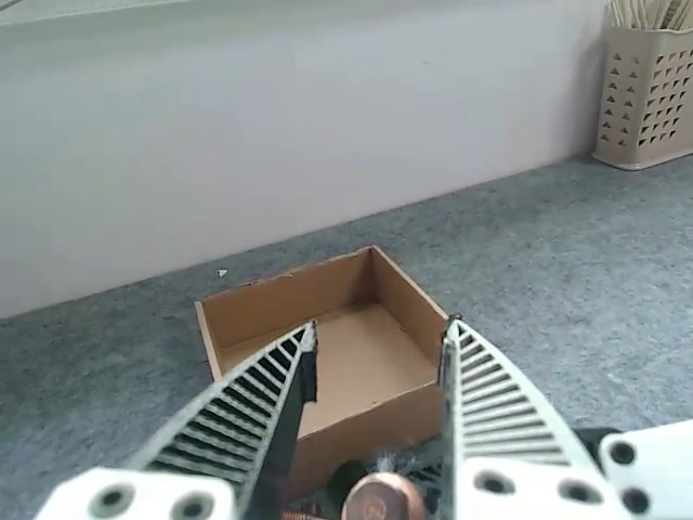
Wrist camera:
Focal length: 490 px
The spot at pixel column 533, row 233 lies at roughly 49.5 centimeters from the camera.
The beige slotted basket near column 648, row 93 lies at roughly 50.6 centimeters from the camera.
The spot at pixel column 315, row 498 lies at roughly 28.0 centimeters from the camera.
The box near column 325, row 358 lies at roughly 37.2 centimeters from the camera.
The spot at pixel column 149, row 200 lies at roughly 45.6 centimeters from the camera.
The spot at pixel column 486, row 147 lies at roughly 57.4 centimeters from the camera.
Measured point to point, the box near column 325, row 358 and the beige slotted basket near column 648, row 93 are 43.2 centimeters apart.
The camera depth at the spot at pixel column 321, row 230 is 54.3 centimeters.
